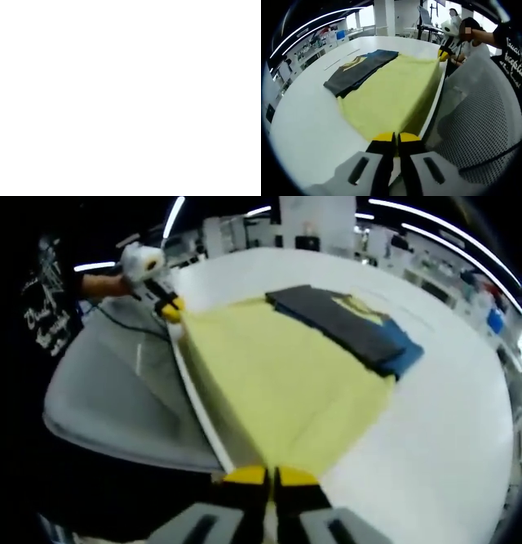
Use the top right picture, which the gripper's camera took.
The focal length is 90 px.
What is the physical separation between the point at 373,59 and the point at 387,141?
14.37 inches

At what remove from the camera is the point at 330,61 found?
1.515 ft

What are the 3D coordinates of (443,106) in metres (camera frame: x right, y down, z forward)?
(0.119, 0.023, 0.189)

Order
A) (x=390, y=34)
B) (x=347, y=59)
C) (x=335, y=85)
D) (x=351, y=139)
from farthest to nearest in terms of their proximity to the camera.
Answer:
(x=390, y=34), (x=347, y=59), (x=335, y=85), (x=351, y=139)

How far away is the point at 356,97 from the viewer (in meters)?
0.22

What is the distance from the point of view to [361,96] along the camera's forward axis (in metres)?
0.22

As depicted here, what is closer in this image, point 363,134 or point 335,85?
point 363,134

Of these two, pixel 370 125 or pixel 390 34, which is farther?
pixel 390 34

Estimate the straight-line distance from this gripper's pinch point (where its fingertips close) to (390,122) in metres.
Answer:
0.04

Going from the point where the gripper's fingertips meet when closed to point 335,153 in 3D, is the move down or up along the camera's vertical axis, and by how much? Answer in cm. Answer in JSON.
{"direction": "down", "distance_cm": 7.3}

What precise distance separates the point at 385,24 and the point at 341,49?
12.360ft

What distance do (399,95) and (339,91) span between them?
7.50 inches

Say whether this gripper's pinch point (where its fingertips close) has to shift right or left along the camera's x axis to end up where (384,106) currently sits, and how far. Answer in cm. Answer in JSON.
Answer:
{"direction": "left", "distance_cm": 2.3}

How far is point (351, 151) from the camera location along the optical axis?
0.431 ft

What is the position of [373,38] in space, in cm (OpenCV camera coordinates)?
(-24.1, -64.5, 76.8)

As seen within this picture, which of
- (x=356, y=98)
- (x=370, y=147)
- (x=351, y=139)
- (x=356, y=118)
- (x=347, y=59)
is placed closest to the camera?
(x=370, y=147)

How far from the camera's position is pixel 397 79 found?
0.26 m

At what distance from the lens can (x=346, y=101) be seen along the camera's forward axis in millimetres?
214

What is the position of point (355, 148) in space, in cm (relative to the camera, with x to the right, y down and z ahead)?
(-7.9, 10.4, 13.6)

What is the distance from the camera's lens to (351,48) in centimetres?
58.2

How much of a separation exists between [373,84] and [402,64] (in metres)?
0.15

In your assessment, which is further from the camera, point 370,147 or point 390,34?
point 390,34

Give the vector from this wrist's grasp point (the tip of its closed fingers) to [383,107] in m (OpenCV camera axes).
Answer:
(-0.024, -0.026, 0.071)

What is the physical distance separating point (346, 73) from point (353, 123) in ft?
0.73

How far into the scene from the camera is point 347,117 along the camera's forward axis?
0.18 m

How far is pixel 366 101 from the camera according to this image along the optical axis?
8.28 inches

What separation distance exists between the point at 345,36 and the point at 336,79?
2715mm
